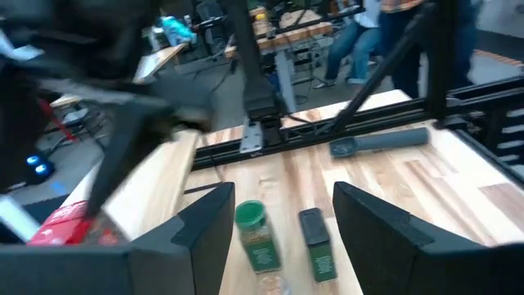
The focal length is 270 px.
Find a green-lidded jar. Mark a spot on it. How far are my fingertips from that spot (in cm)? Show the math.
Where the fingertips would meet: pixel (288, 196), depth: about 11.0 cm
Green-lidded jar: pixel (251, 220), depth: about 33.7 cm
Forward = object depth - fingertip depth = 33.7 - 11.0 = 22.7 cm
Right of the fingertips: about -2.5 cm
Down from the fingertips: about 7.0 cm
Distance = sqrt(forward^2 + right^2 + down^2) = sqrt(22.7^2 + (-2.5)^2 + 7.0^2) = 23.9 cm
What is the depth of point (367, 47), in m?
2.290
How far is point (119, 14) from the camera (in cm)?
16.7
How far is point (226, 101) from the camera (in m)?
3.401
